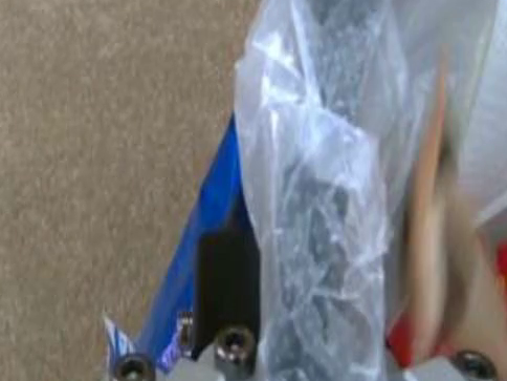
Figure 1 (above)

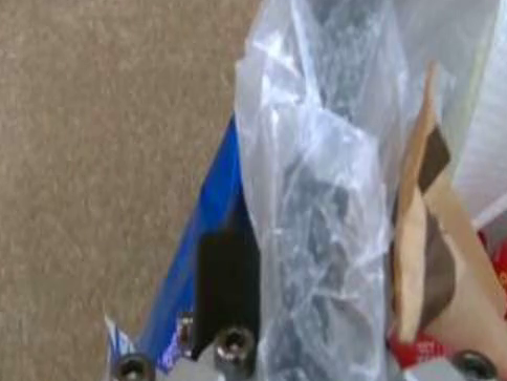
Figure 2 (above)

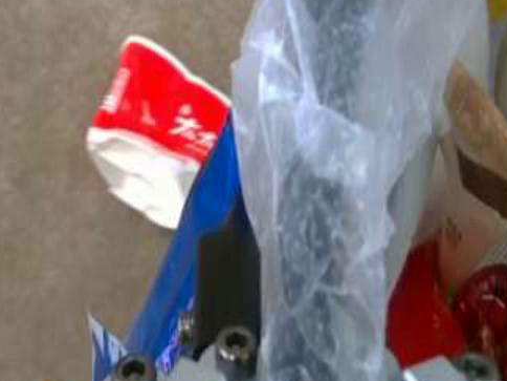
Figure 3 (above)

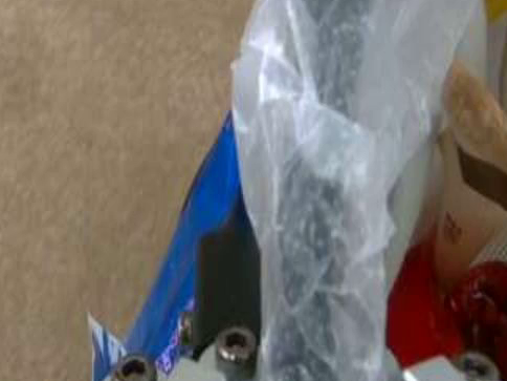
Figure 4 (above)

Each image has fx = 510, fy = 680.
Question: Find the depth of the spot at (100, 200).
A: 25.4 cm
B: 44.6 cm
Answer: B

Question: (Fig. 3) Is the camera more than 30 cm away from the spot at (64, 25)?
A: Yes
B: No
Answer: A

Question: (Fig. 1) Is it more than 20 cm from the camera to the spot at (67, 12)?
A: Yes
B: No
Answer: A

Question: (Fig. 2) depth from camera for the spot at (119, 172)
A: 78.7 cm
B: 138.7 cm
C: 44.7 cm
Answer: C

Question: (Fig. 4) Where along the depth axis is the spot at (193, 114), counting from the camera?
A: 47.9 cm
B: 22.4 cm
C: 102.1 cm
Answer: A

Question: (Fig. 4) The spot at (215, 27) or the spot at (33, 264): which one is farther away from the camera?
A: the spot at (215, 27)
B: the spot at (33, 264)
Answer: A

